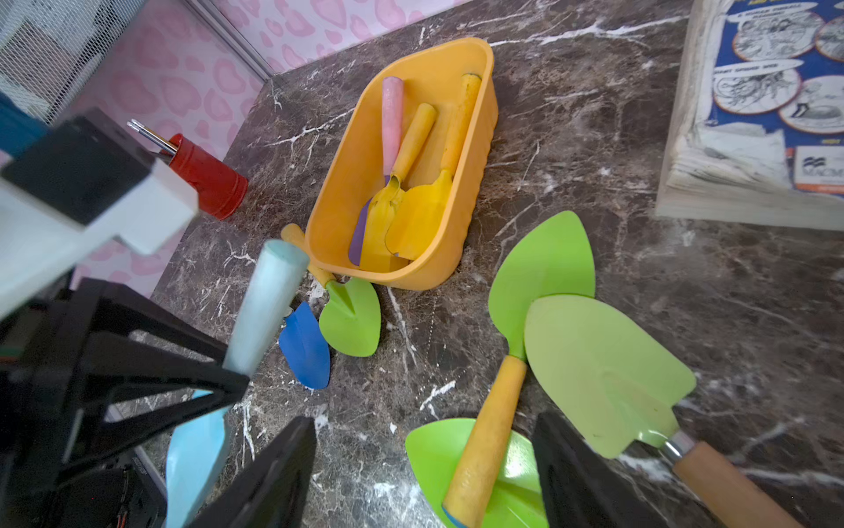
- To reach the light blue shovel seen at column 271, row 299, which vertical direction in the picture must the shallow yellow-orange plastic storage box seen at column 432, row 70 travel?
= down
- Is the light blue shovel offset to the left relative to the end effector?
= yes
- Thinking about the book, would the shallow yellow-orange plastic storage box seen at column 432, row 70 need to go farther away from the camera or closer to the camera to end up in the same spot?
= closer
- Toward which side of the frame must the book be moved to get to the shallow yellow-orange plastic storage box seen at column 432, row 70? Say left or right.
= left
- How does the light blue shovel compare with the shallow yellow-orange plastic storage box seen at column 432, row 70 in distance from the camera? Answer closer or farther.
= closer
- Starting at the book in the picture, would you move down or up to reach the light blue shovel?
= down
